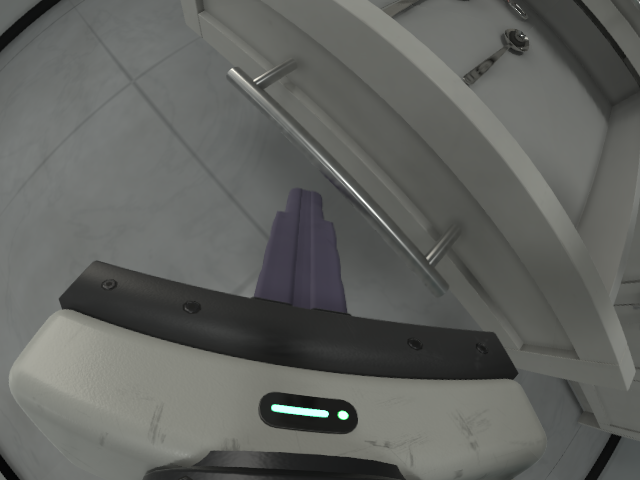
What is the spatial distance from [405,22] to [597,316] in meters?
0.32

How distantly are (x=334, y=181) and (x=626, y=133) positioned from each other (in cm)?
45.8

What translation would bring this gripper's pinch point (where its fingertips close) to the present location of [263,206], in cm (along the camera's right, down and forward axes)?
(-14.5, -7.0, 63.3)

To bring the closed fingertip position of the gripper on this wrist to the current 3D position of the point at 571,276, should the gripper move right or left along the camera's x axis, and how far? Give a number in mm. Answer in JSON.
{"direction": "right", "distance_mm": 148}

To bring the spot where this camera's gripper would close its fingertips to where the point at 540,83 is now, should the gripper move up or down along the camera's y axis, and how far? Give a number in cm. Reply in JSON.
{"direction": "up", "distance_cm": 18.5}

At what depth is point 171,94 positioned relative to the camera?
2.778 ft

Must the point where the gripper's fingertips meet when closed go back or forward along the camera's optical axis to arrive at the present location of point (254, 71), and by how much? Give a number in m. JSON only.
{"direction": "forward", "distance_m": 0.033}

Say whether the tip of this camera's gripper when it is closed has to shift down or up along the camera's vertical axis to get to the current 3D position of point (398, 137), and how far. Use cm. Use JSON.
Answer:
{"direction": "up", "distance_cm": 4.2}

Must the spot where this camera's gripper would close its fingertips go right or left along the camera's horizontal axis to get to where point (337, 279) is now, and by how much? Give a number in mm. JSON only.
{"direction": "right", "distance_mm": 18}

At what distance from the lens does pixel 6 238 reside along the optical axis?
0.67 meters

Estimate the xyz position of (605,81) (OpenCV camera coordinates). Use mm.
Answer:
(513, -285, 326)

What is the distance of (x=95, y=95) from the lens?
80.0 cm

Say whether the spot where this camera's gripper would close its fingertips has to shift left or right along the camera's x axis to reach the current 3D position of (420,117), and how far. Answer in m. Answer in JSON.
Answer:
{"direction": "right", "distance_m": 0.064}

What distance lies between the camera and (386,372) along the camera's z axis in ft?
0.22

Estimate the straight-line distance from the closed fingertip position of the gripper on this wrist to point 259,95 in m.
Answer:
0.08

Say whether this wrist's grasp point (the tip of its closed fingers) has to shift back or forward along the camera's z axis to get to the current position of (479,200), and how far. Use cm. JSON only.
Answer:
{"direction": "back", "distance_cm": 5.3}

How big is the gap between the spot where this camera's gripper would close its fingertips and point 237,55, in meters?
0.16

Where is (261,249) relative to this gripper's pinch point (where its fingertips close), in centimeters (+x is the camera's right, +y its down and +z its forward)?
(-14.7, 4.9, 61.3)

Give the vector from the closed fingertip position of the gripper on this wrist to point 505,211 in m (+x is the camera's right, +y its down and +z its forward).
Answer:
(0.110, 0.008, -0.064)

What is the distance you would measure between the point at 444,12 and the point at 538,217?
31.7 cm
